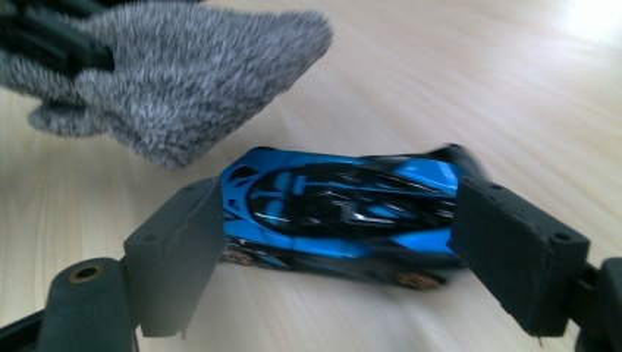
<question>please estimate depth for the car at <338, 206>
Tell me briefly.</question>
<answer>The car at <338, 206> appears at a camera distance of 6.0 in.</answer>
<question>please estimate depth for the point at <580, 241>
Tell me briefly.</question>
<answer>The point at <580, 241> appears at a camera distance of 2.5 in.</answer>
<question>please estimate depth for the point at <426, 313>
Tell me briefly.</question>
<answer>The point at <426, 313> appears at a camera distance of 5.8 in.</answer>
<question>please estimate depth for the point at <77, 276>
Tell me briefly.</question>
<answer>The point at <77, 276> appears at a camera distance of 2.4 in.</answer>
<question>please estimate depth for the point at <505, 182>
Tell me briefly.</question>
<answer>The point at <505, 182> appears at a camera distance of 7.2 in.</answer>
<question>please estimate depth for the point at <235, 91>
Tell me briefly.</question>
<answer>The point at <235, 91> appears at a camera distance of 5.4 in.</answer>
